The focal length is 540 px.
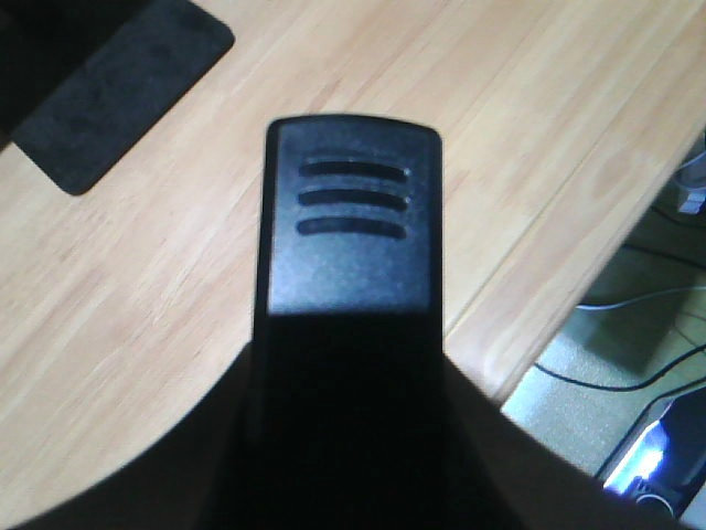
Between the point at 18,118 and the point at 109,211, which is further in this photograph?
the point at 18,118

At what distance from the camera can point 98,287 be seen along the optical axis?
36.8cm

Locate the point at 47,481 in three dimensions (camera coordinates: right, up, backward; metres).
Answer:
(-0.171, -0.142, -0.326)

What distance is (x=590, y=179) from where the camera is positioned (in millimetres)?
332

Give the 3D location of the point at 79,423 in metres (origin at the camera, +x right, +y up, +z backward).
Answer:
(-0.156, -0.110, -0.336)

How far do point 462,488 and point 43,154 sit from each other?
431 mm

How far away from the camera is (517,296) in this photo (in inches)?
12.29

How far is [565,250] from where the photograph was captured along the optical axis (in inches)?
12.54

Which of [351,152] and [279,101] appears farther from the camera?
[279,101]

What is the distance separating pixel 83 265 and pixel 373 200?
0.335 meters

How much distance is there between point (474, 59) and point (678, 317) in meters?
0.897

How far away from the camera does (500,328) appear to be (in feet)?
1.008

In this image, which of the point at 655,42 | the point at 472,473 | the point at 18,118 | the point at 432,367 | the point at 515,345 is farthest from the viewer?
the point at 18,118

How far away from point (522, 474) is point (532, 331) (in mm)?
251

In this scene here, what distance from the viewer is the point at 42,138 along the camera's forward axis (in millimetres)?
419

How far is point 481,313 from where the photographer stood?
12.28 inches

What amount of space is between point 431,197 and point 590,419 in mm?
1060

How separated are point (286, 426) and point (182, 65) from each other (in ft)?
1.282

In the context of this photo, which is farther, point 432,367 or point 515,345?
point 515,345

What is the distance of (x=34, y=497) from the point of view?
325mm

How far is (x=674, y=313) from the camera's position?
40.79 inches

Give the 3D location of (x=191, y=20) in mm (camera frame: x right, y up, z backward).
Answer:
(-115, 177, -433)

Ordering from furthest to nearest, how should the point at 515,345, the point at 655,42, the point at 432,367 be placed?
the point at 655,42
the point at 515,345
the point at 432,367
